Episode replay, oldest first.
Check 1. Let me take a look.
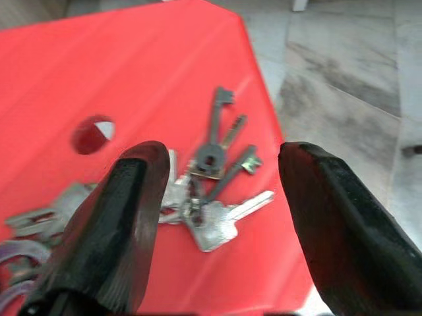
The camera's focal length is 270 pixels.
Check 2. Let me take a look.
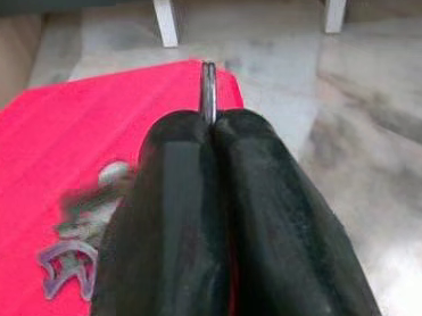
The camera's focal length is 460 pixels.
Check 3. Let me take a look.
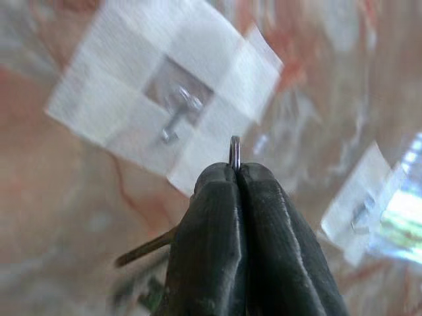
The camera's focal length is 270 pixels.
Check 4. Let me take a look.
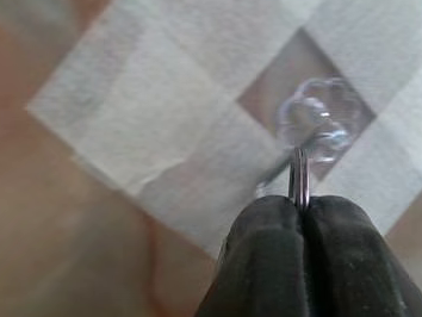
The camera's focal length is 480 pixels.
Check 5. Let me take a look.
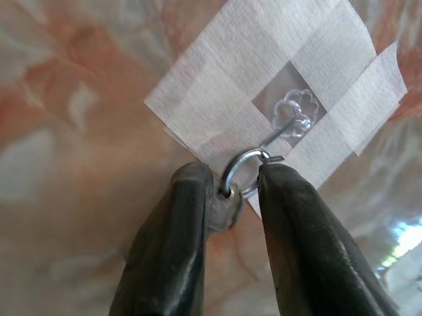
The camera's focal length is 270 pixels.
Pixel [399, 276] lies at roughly 0.25 metres from the camera.
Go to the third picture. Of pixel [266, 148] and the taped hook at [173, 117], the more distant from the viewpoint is pixel [266, 148].
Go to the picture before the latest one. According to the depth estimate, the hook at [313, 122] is 0.13 metres from the camera.
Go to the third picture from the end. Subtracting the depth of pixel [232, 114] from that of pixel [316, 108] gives 0.03 metres.
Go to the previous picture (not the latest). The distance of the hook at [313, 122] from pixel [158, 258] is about 0.05 metres.
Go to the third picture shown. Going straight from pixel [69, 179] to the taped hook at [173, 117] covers 0.06 metres.
